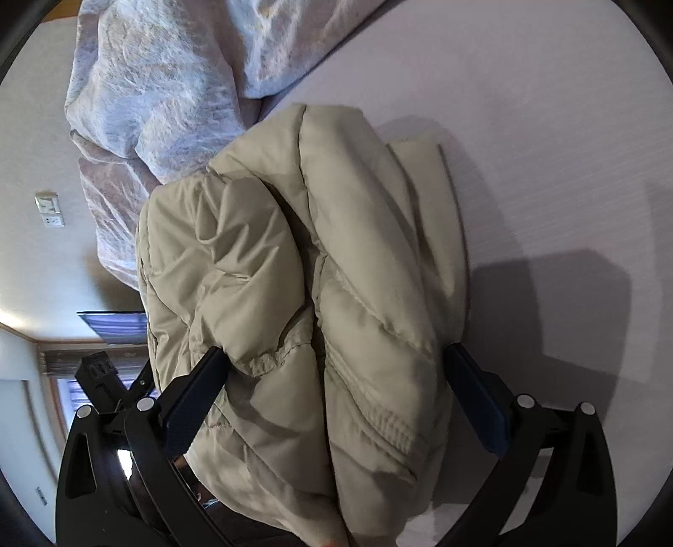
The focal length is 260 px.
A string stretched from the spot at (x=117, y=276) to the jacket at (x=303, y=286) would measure 0.854 m.
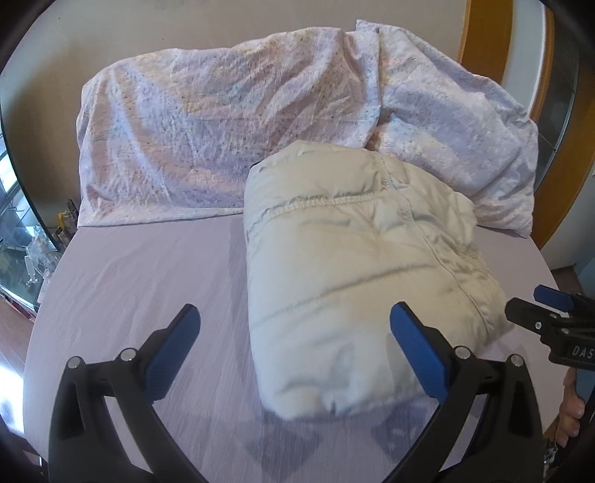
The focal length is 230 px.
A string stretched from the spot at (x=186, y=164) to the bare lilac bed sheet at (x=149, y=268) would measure 0.163 m.
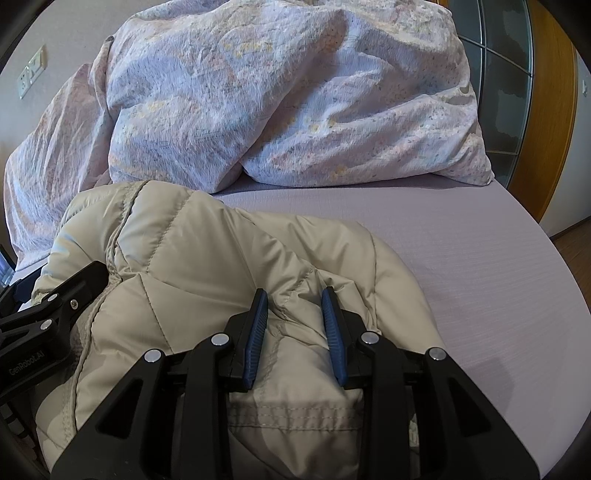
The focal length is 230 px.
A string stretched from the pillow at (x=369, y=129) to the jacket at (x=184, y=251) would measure 0.215 m.
